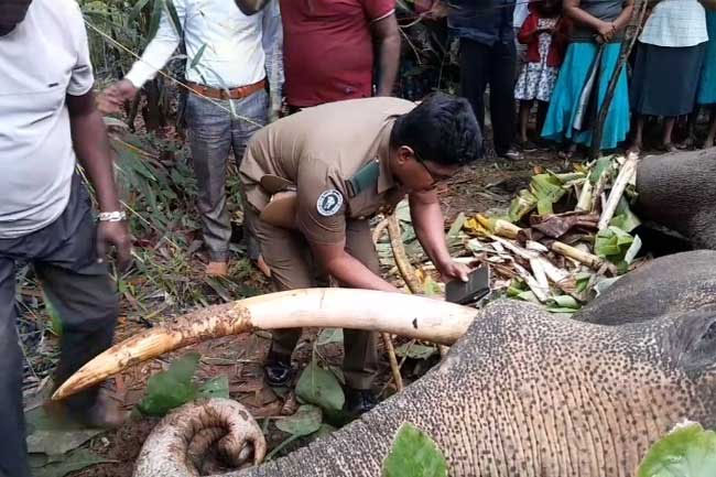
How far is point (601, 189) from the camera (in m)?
4.531
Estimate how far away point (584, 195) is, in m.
4.520
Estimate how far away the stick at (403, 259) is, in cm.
347.3
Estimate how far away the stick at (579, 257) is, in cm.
402.7
